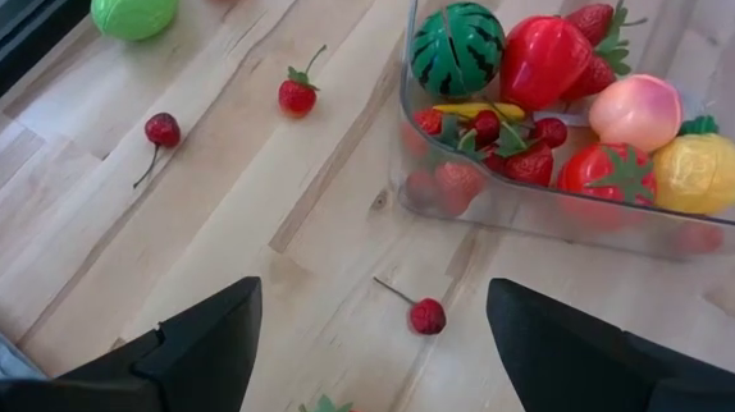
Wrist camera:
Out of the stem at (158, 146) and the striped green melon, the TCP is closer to the striped green melon.
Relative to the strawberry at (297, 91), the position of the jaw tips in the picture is lower.
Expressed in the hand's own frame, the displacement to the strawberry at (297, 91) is 0.04 m to the left, 0.04 m up and 0.21 m forward.
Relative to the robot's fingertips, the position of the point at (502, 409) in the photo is lower.
